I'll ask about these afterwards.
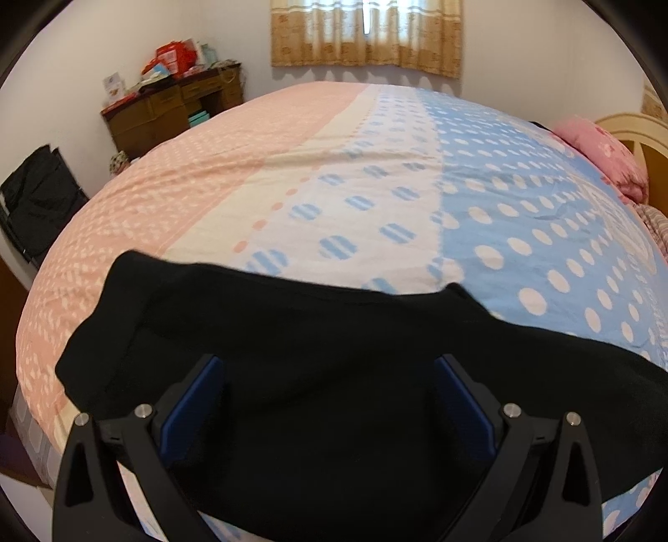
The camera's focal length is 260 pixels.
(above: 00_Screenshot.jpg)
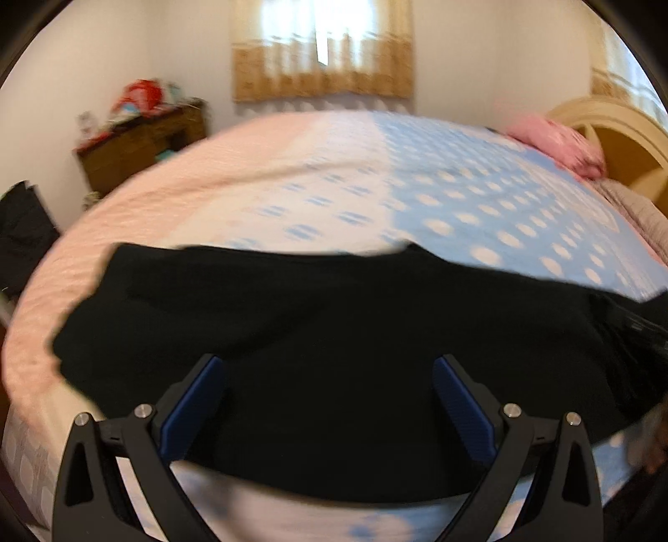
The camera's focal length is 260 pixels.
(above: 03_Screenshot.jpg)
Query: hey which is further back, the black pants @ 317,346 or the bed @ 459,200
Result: bed
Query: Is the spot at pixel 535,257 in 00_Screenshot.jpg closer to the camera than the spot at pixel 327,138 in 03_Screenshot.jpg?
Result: Yes.
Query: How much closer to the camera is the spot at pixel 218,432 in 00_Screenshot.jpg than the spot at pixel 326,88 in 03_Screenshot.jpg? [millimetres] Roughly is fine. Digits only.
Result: 1537
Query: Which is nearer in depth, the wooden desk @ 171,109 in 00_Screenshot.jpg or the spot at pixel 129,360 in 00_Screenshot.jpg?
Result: spot at pixel 129,360 in 00_Screenshot.jpg
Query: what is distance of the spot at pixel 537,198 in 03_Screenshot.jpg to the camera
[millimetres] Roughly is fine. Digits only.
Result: 334
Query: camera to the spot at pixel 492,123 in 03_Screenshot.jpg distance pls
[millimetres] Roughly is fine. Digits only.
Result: 1569
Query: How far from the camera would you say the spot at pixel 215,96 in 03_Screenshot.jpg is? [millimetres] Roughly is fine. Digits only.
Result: 1712
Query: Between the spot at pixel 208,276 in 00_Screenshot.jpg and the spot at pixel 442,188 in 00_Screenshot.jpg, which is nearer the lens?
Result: spot at pixel 208,276 in 00_Screenshot.jpg
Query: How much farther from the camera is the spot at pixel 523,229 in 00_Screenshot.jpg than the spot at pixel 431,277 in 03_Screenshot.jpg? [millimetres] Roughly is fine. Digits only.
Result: 54
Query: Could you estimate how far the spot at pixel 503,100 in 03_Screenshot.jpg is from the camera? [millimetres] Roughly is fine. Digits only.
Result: 1374
